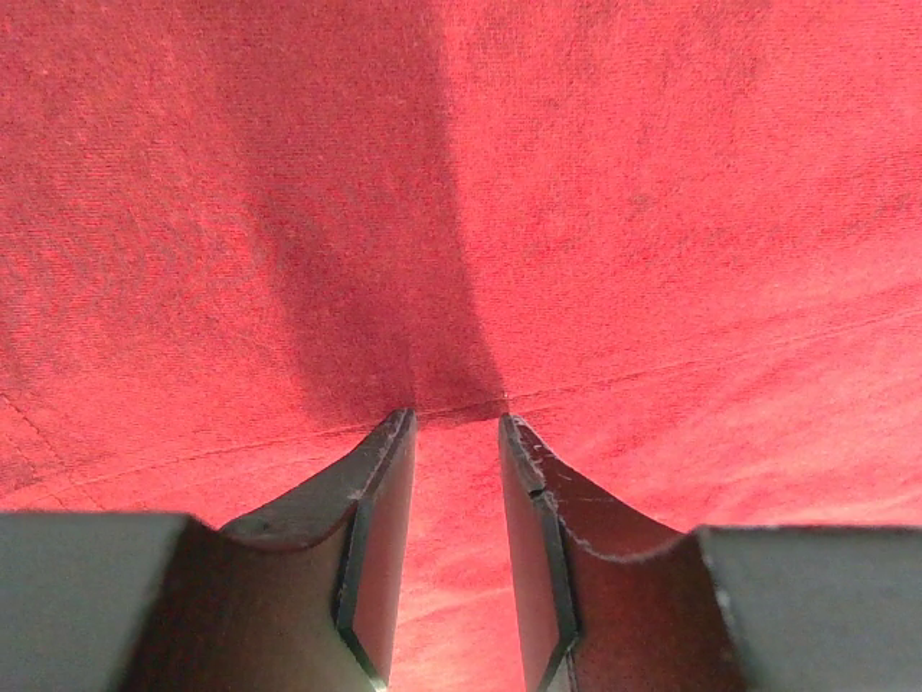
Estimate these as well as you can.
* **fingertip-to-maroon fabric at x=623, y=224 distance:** 65 millimetres.
